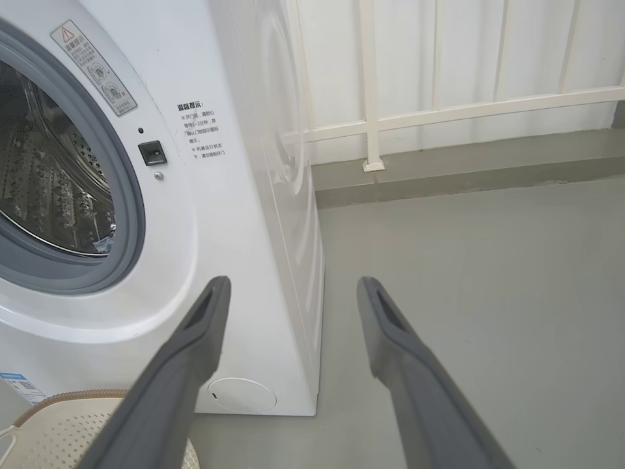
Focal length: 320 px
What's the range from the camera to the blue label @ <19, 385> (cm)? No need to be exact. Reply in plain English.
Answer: The blue label @ <19, 385> has a depth from the camera of 52 cm.
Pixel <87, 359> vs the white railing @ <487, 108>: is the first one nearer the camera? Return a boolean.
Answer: true
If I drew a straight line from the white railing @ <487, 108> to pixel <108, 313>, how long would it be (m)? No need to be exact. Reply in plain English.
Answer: A straight line from the white railing @ <487, 108> to pixel <108, 313> would be 1.08 m long.
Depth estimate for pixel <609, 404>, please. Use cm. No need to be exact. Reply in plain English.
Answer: Looking through the camera, pixel <609, 404> is about 47 cm away.
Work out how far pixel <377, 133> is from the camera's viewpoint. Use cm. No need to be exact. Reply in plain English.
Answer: From where the picture was taken, pixel <377, 133> is about 102 cm away.
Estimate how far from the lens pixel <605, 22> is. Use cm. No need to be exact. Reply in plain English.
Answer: Looking through the camera, pixel <605, 22> is about 88 cm away.
